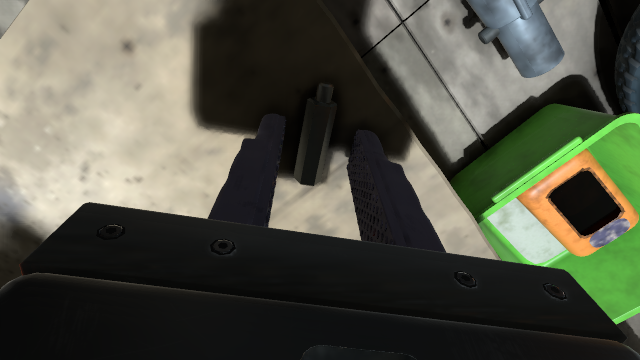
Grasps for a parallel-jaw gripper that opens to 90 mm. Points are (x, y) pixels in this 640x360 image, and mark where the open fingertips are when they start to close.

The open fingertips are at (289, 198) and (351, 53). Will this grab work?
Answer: Yes

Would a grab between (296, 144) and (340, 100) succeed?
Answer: No

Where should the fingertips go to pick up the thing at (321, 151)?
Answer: [[281, 125], [350, 138]]

